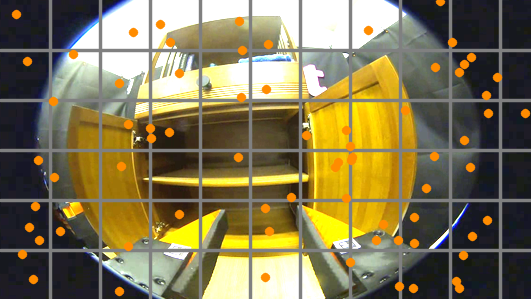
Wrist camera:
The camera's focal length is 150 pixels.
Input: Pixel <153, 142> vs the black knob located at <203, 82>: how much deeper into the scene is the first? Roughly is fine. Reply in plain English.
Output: The depth of pixel <153, 142> exceeds that of the black knob located at <203, 82> by 6 in.
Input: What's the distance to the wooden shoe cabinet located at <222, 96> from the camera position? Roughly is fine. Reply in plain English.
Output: Measured from the camera, the wooden shoe cabinet located at <222, 96> is 15 in away.
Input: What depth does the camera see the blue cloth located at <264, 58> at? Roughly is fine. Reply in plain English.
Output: From the viewpoint of this photo, the blue cloth located at <264, 58> is 17 in away.
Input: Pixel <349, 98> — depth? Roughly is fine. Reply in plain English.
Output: Along the camera's viewing axis, pixel <349, 98> is 9 in out.
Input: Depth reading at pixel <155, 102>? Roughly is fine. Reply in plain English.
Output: From the viewpoint of this photo, pixel <155, 102> is 15 in away.
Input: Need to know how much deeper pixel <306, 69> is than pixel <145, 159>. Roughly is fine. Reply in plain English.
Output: The difference in camera distance, pixel <306, 69> minus pixel <145, 159>, is 20 in.
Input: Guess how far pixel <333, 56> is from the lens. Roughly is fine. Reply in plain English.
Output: From the viewpoint of this photo, pixel <333, 56> is 39 in away.
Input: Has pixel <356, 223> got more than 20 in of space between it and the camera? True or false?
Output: False
